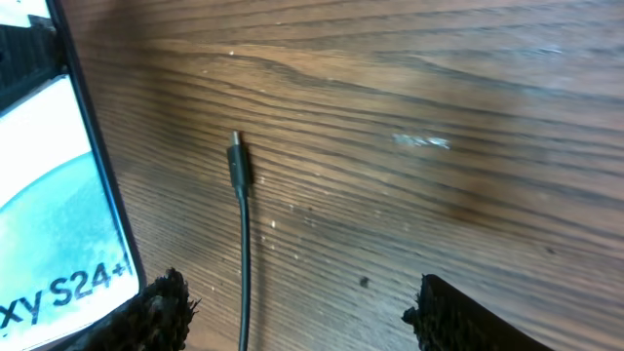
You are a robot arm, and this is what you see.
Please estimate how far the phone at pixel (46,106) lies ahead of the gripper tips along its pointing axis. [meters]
around 0.049 meters
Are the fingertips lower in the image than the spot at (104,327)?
no
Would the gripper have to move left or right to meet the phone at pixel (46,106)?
left
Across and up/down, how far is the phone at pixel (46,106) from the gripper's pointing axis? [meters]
0.102 meters left and 0.044 meters up
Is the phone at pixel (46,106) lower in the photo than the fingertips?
no
